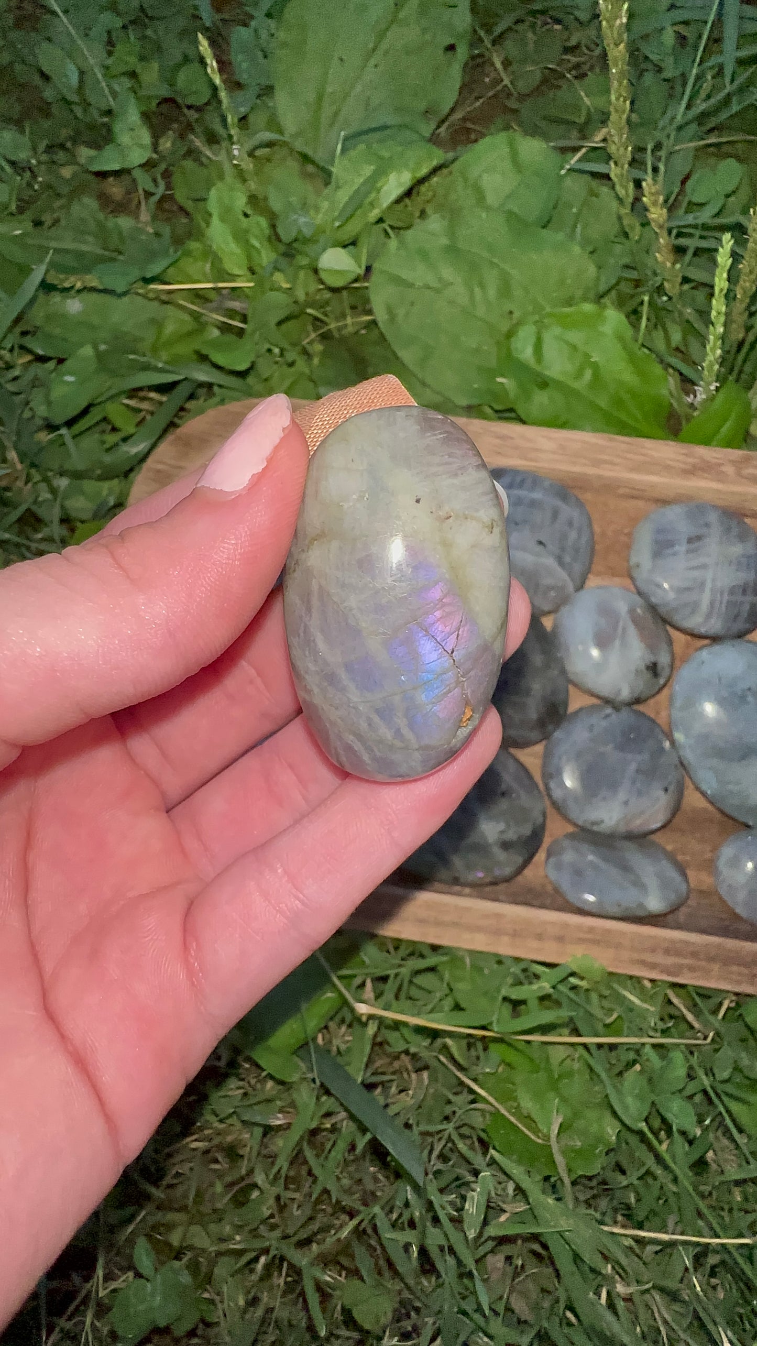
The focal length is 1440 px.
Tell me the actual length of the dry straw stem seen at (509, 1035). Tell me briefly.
close to 101 millimetres

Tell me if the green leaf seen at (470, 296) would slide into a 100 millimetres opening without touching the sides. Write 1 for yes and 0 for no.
1

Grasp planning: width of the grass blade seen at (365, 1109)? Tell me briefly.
Looks like 7 millimetres.

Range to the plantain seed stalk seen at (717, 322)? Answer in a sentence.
It's 375 millimetres away.

